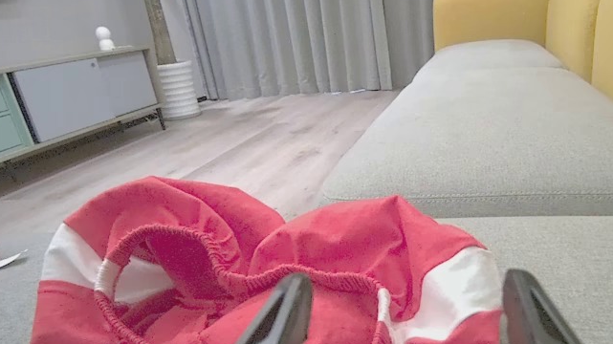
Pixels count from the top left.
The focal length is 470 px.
camera-to-spot at (607, 37) distance: 122 centimeters
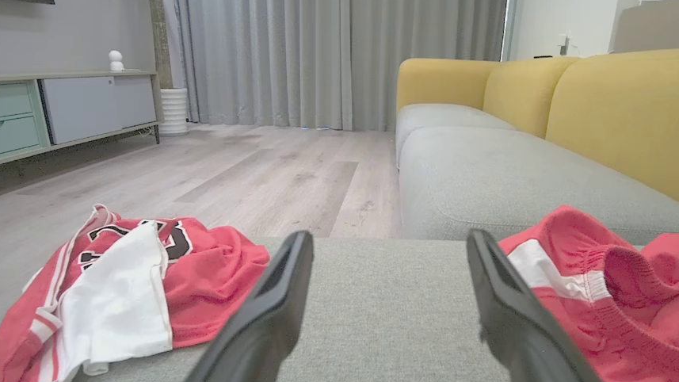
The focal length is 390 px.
camera-to-spot at (146, 120) distance: 282 centimeters
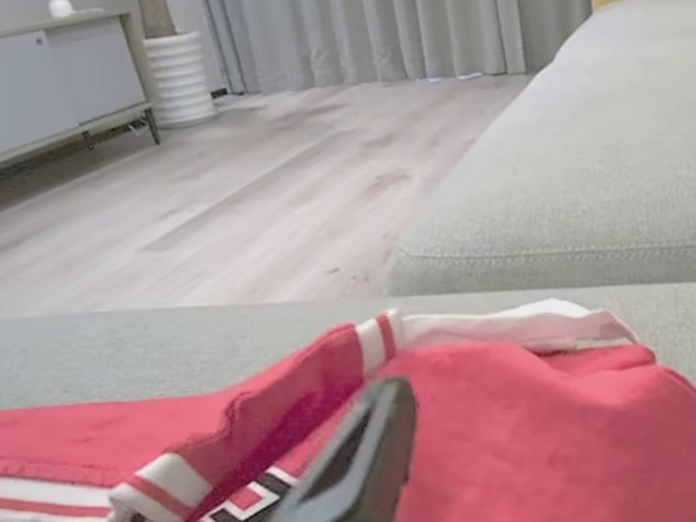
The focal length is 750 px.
camera-to-spot at (281, 99) distance: 382 centimeters
